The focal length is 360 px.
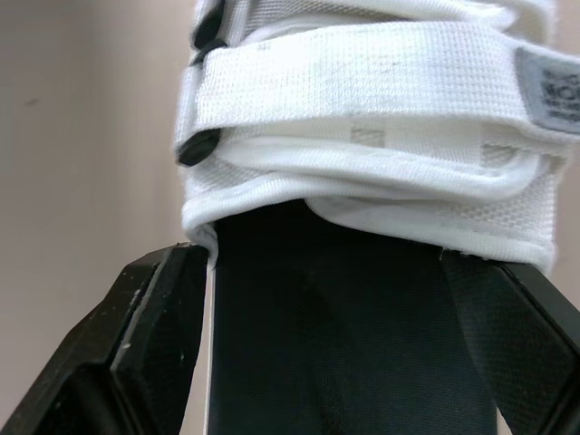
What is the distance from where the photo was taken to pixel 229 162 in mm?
79

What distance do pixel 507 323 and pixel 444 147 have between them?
0.038m

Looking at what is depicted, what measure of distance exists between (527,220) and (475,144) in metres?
0.021

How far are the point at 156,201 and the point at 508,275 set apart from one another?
4.50 inches

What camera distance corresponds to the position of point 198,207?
8.1 centimetres

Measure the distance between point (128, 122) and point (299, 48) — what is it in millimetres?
97

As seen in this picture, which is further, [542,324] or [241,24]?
[241,24]

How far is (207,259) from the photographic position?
0.093 metres

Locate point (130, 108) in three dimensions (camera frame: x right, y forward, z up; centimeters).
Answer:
(-6.5, 14.3, 4.5)

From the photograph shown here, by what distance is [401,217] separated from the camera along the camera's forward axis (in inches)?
3.04

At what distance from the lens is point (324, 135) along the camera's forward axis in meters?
0.071

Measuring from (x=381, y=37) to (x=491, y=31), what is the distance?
2.1 cm

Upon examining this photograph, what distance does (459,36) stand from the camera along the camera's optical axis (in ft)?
0.215

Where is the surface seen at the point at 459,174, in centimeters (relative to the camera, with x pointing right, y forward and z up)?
(3.3, 6.9, 0.8)

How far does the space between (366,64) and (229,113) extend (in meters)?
0.029

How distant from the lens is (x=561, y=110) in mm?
66

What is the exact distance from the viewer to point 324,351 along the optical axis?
9.2cm

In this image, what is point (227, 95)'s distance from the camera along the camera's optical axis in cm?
7.3

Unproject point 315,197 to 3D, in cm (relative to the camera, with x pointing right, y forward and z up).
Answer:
(0.6, 8.0, 0.5)
